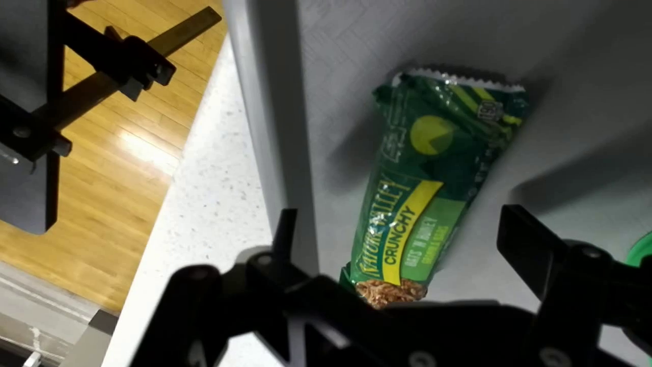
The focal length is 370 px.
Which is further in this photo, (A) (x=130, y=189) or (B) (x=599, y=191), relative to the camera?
(A) (x=130, y=189)

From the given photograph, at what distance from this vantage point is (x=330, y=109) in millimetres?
158

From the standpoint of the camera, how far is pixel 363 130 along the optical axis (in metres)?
0.161

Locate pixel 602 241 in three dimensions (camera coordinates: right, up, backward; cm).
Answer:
(12.6, -2.7, -17.2)

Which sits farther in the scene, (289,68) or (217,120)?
(217,120)

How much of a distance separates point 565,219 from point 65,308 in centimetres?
340.6

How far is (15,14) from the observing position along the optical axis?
21.5 cm

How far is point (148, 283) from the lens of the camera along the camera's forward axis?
0.308 metres

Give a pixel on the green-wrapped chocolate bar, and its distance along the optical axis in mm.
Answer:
[423, 153], 135 mm

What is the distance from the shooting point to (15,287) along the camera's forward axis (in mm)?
2640

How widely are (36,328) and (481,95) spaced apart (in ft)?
12.535

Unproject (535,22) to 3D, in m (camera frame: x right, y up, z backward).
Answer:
(0.066, 0.052, -0.120)

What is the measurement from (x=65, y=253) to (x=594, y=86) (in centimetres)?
292.4

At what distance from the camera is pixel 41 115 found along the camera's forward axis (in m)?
0.242

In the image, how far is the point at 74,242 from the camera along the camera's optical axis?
7.517 feet

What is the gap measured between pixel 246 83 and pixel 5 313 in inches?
148.58

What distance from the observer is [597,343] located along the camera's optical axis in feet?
0.248

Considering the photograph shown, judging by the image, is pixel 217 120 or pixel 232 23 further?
pixel 217 120
